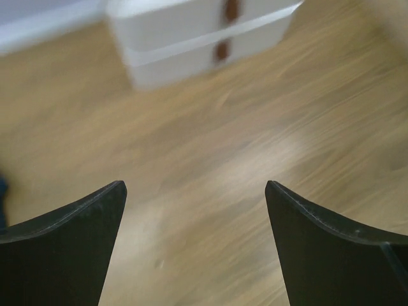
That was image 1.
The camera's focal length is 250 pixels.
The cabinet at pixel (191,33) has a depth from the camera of 30.9cm.
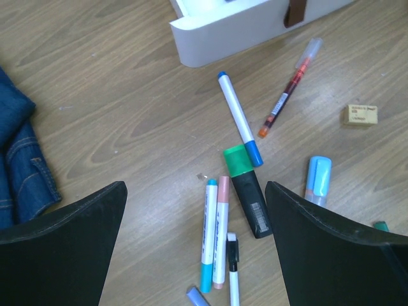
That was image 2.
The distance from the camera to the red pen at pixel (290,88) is 29.9cm.
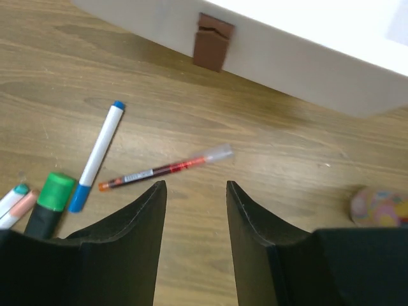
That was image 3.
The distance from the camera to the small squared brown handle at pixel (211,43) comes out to 14.2cm.
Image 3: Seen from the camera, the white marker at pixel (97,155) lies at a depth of 25.6cm.
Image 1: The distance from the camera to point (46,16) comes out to 39.8cm.
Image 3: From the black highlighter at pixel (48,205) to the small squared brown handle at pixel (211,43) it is 22.1cm.
